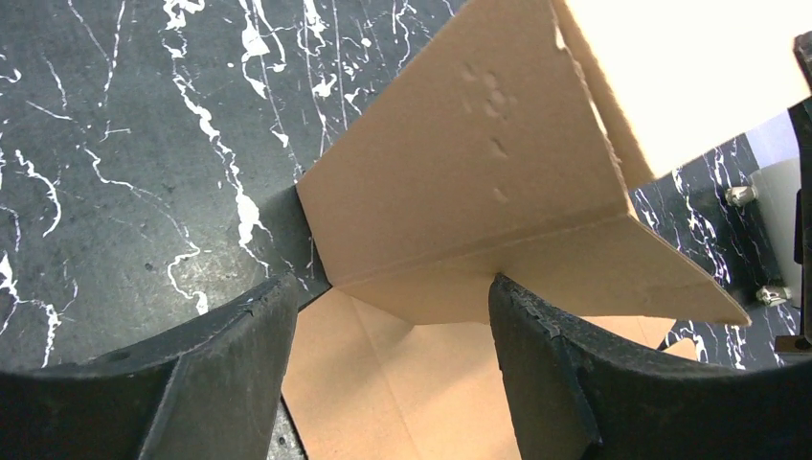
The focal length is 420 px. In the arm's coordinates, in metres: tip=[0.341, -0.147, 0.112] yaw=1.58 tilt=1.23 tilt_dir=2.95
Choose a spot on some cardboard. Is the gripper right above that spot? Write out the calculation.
Cardboard: pixel (463, 189)
Where the gripper would land: (307, 310)
Gap right in the picture ≈ 0.005 m
Gap up in the picture ≈ 0.025 m
Picture right, in the arm's axes = (cos(yaw), sin(yaw)) = (cos(1.58), sin(1.58)) = (-0.009, 1.000)
Picture up, in the arm's axes = (-sin(yaw), cos(yaw)) = (-1.000, -0.009)
Move = gap right × picture right + gap up × picture up = 0.005 × (-0.009, 1.000) + 0.025 × (-1.000, -0.009) = (-0.025, 0.005) m
Target = tip + move = (0.341, -0.147) + (-0.025, 0.005) = (0.316, -0.142) m
Length of the move = √((-0.025)² + 0.005²) = 0.025 m
Lined up (within 0.02 m)? 0.025 ≥ 0.02, so no
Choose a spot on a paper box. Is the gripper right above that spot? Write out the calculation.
Paper box: pixel (559, 98)
Where the gripper would land: (307, 310)
Gap right in the picture ≈ 0.001 m
Gap up in the picture ≈ 0.031 m
Picture right, in the arm's axes = (cos(yaw), sin(yaw)) = (cos(1.58), sin(1.58)) = (-0.009, 1.000)
Picture up, in the arm's axes = (-sin(yaw), cos(yaw)) = (-1.000, -0.009)
Move = gap right × picture right + gap up × picture up = 0.001 × (-0.009, 1.000) + 0.031 × (-1.000, -0.009) = (-0.031, 0.001) m
Target = tip + move = (0.341, -0.147) + (-0.031, 0.001) = (0.310, -0.146) m
Length of the move = √((-0.031)² + 0.001²) = 0.031 m
Lined up (within 0.02 m)? 0.031 ≥ 0.02, so no
